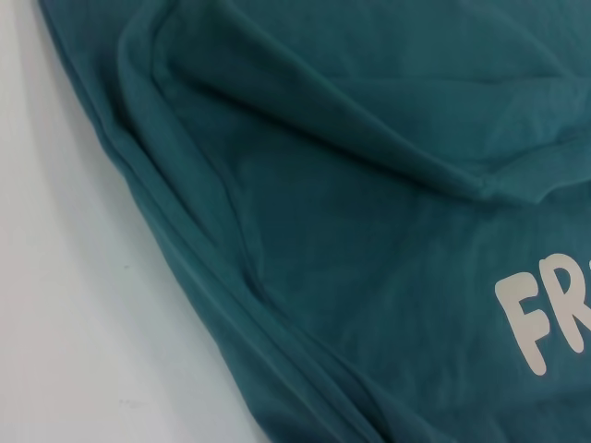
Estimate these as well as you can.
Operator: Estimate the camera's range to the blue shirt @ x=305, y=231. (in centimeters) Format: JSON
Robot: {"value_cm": 24.3}
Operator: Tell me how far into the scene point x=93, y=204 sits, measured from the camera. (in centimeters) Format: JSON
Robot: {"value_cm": 20.9}
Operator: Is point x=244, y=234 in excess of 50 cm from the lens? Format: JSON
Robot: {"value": false}
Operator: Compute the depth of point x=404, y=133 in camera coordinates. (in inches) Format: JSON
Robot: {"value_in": 11.6}
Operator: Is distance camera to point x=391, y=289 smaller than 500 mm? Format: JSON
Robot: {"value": true}
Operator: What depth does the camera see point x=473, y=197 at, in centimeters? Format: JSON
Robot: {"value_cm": 29.5}
